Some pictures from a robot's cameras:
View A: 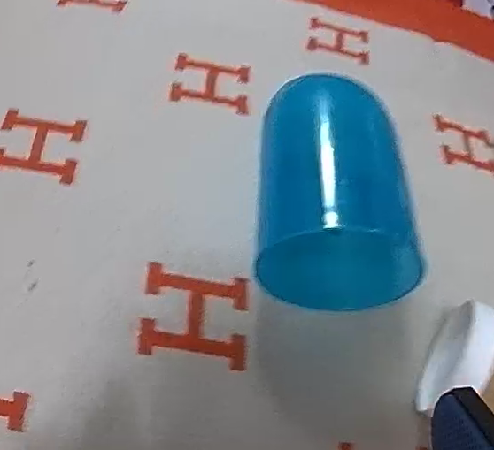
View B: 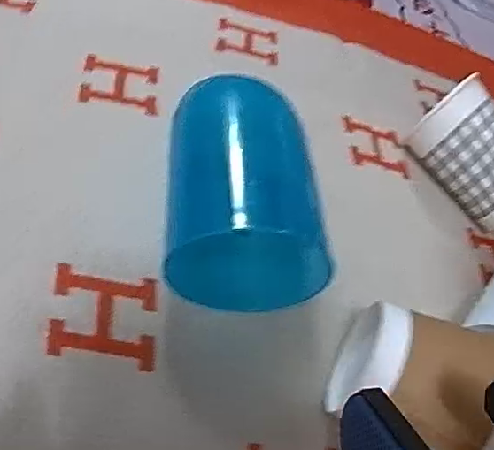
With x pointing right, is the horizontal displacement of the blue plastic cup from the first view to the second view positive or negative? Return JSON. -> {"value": "negative"}
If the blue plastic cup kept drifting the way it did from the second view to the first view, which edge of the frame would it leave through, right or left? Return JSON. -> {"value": "right"}
